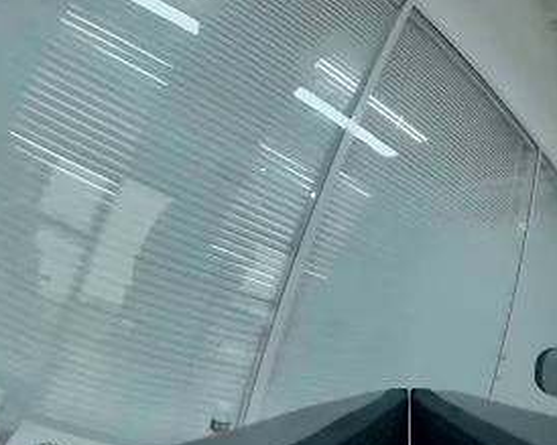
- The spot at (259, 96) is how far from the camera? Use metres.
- Looks like 0.841 metres.
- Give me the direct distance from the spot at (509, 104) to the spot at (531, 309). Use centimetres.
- Looks like 111.9 centimetres.
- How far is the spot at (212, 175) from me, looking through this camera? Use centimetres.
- Depth: 80.0 centimetres.
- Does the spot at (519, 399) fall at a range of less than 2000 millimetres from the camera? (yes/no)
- yes
